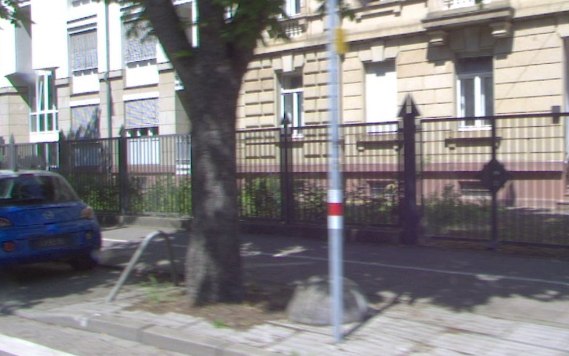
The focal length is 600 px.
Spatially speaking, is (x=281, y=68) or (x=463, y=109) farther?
(x=281, y=68)

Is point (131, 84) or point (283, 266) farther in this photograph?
point (131, 84)

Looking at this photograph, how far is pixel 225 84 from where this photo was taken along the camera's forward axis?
6.34 m

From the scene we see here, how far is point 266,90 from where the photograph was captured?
64.9ft

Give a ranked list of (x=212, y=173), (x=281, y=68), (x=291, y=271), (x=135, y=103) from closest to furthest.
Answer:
(x=212, y=173)
(x=291, y=271)
(x=281, y=68)
(x=135, y=103)

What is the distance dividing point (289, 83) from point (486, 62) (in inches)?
276

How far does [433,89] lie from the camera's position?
15.7 meters

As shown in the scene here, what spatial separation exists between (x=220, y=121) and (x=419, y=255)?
382 centimetres

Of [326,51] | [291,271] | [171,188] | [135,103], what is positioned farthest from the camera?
[135,103]

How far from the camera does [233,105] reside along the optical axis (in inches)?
251

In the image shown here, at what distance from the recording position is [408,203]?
31.2 ft

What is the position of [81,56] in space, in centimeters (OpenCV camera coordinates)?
(-831, -492, 2739)

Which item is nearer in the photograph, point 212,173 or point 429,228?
point 212,173

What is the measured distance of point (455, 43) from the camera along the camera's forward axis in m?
15.2

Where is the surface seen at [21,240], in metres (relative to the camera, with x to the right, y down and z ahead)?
(-3.31, 0.77, 8.62)

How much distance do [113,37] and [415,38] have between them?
1402 centimetres

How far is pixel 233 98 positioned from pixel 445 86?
10388 millimetres

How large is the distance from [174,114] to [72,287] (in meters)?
15.3

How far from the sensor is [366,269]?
786 centimetres

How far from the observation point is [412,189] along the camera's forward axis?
9507 millimetres

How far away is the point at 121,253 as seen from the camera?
10577 mm

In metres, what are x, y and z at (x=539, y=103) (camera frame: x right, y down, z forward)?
(6.14, -1.75, 13.70)

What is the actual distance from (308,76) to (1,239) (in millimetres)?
11502
